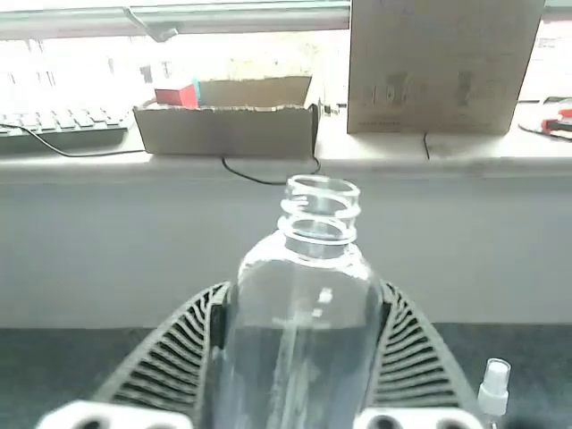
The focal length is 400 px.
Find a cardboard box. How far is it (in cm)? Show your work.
Pixel: (264, 118)
Edges: (138, 126), (318, 116)
Apparent span = √((318 − 138)² + (126 − 116)²) = 180 px
True span ≈ 18.2 cm
Distance from the camera = focal length × true span ÷ apparent span = 400 × 18.2 ÷ 180 = 40.4 cm
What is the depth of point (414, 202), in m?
0.473
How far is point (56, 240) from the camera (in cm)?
52.0
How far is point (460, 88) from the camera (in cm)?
43.9
